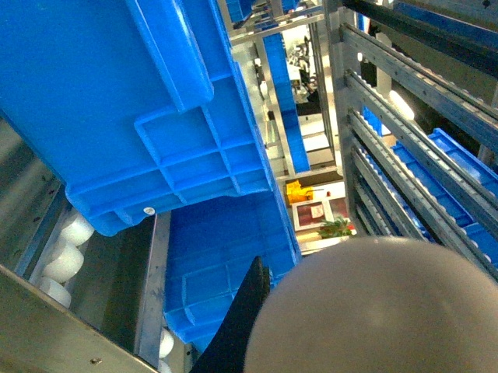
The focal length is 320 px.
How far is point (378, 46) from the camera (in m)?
0.753
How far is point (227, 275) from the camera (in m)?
0.379
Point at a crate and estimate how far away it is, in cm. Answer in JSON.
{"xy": [121, 95], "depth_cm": 20.2}
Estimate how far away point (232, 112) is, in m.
0.218
